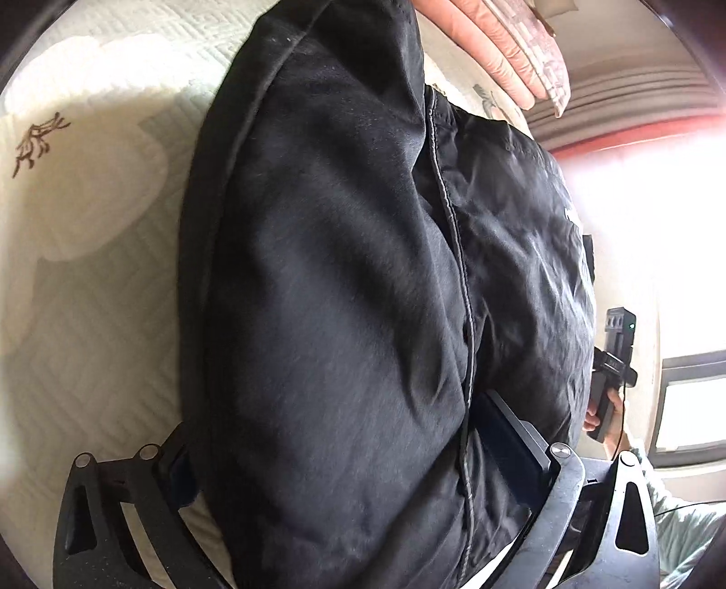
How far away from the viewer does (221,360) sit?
6.6 centimetres

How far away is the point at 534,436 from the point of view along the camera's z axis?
73 mm

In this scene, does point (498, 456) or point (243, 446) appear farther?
point (498, 456)

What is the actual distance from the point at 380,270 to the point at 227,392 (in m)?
0.054

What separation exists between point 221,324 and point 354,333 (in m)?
0.036

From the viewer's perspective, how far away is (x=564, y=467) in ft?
0.172

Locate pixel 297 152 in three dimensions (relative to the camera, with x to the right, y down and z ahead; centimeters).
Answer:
(-1.8, -4.6, 7.2)

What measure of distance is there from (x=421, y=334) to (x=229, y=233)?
0.207 feet

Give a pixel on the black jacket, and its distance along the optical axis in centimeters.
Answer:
(345, 281), 7.6 centimeters

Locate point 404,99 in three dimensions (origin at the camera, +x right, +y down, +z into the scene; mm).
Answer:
(19, -85, 89)

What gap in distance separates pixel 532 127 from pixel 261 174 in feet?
5.230

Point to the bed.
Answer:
(91, 317)

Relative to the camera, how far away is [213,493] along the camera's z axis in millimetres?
64

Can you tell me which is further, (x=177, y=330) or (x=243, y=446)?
(x=177, y=330)

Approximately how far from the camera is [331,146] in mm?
75

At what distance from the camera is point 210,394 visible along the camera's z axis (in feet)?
0.219

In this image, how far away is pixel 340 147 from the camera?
76 mm

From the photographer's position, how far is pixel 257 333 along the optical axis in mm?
65
